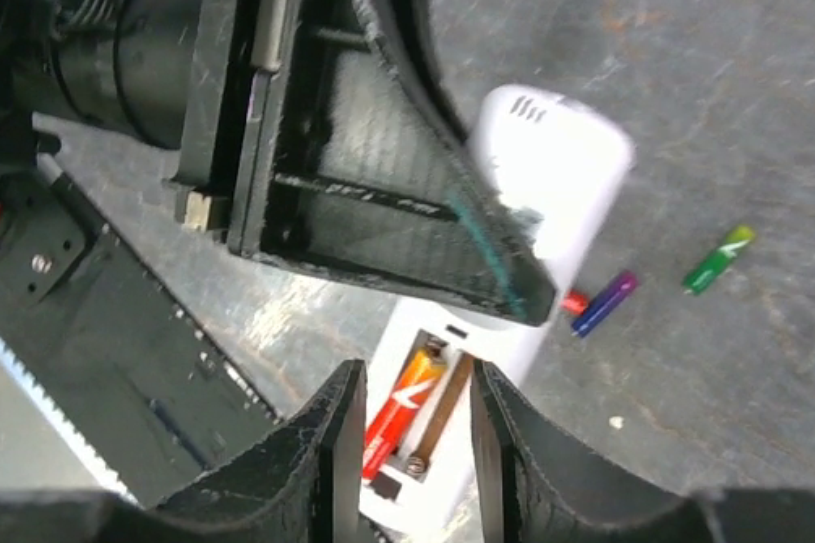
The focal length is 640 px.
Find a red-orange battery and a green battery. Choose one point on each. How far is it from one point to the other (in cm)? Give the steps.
Red-orange battery: pixel (425, 368), depth ≈ 18.8 cm
Green battery: pixel (695, 282), depth ≈ 33.0 cm
Difference in the image plane ≈ 14.4 cm
Depth difference = 33.0 − 18.8 = 14.2 cm
Total distance = √(difference in the image plane² + depth difference²) = √(14.4² + 14.2²) = 20.2 cm
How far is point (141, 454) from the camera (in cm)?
41.6
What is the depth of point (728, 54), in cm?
32.7
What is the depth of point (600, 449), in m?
0.355
